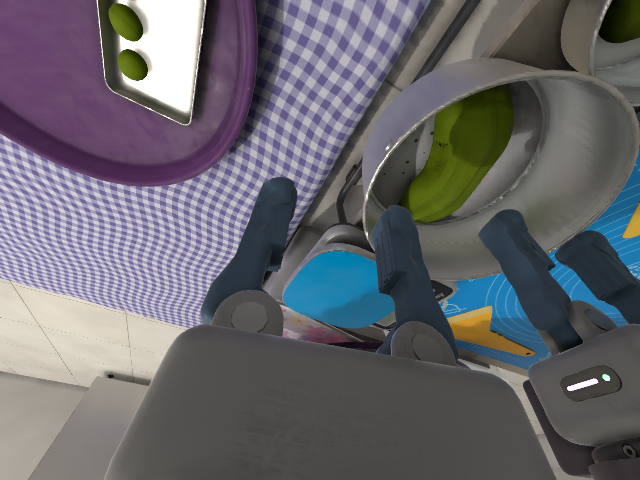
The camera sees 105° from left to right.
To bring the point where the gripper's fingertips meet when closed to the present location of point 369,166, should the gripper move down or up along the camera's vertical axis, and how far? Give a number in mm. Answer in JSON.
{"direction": "up", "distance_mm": 40}

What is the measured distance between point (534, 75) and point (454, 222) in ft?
0.538

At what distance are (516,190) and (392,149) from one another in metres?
0.164

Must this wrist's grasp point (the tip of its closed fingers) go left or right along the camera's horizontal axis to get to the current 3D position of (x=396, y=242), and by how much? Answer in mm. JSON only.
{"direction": "right", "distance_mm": 24}

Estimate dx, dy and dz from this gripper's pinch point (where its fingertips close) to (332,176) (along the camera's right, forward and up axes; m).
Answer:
(0.020, 0.425, 0.127)

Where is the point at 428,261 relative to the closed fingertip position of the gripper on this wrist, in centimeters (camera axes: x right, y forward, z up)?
(9.3, 10.8, -3.4)

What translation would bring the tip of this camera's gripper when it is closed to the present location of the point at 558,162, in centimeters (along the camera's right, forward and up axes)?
(17.5, 6.8, 4.6)

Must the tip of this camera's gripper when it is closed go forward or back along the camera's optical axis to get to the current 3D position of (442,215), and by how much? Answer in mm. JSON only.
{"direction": "forward", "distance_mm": 102}

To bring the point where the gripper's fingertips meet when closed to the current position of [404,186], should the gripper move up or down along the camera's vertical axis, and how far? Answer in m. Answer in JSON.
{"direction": "up", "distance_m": 0.038}

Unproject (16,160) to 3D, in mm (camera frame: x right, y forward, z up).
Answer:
(-566, 460, 148)

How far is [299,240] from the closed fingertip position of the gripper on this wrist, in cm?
47.2

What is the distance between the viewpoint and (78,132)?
39.3cm

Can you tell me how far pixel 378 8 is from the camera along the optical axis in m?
0.287

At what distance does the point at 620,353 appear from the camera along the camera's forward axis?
0.261 feet

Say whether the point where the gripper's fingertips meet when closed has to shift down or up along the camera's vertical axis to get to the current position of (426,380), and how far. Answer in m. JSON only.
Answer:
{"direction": "down", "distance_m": 0.041}

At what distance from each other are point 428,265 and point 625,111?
0.145m

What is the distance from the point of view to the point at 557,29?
0.157m

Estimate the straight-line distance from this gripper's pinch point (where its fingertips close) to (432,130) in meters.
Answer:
0.138

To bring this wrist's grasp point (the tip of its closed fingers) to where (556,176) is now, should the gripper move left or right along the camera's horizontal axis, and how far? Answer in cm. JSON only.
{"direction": "right", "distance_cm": 17.6}

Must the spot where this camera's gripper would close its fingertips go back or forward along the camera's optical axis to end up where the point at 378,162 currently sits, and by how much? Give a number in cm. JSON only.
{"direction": "forward", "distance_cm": 3.8}
